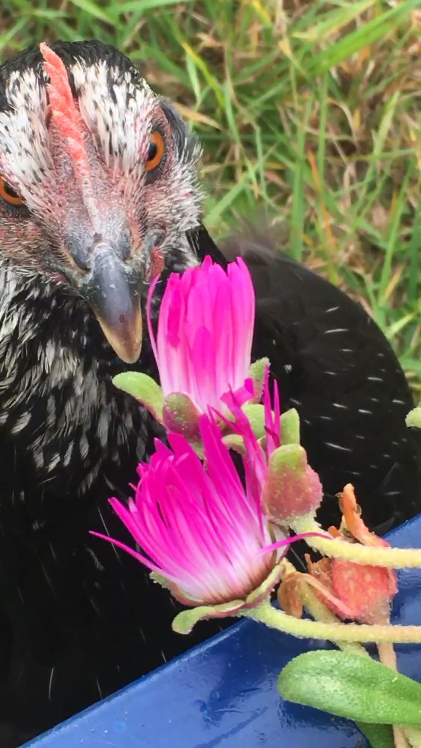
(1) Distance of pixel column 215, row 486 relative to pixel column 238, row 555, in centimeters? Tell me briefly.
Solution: roughly 1 cm
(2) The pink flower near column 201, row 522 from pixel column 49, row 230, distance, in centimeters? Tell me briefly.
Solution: Roughly 10 cm in a straight line.
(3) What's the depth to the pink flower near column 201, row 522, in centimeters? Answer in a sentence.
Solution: That's 16 cm.
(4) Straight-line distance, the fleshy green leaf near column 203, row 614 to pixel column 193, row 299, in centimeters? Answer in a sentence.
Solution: They're about 4 cm apart.
